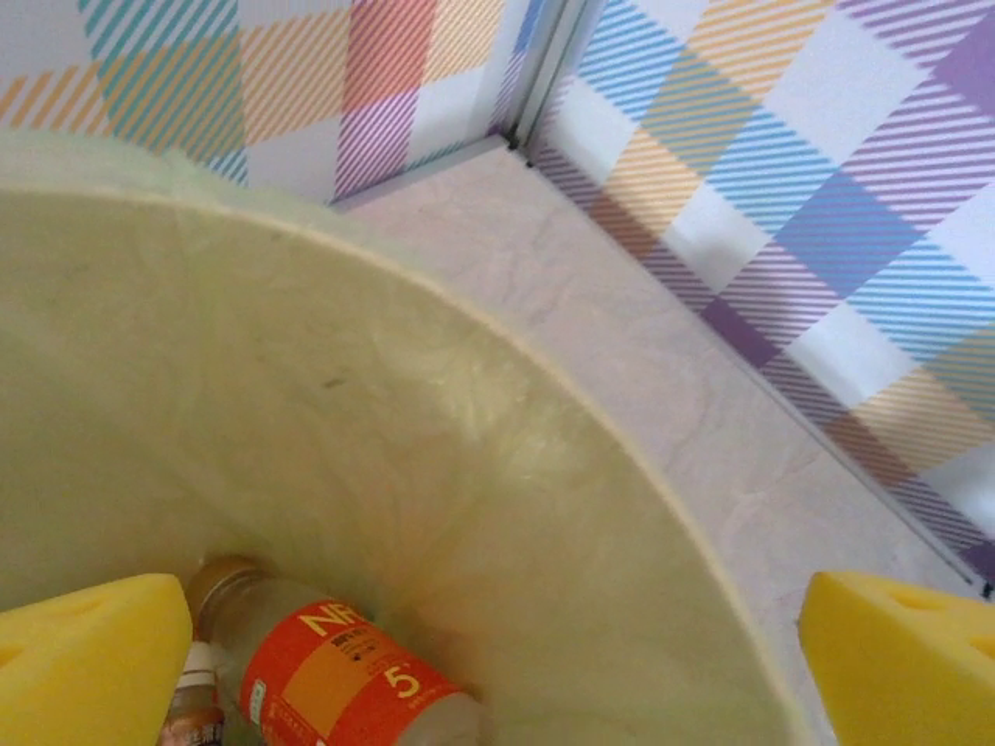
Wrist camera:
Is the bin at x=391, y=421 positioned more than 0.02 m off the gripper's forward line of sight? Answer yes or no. Yes.
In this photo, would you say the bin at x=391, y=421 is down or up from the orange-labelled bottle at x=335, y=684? Up.
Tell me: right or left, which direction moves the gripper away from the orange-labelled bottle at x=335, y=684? Right.
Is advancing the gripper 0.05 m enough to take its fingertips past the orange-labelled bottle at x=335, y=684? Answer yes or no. No.
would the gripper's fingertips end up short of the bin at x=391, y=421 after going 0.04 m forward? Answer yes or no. Yes.
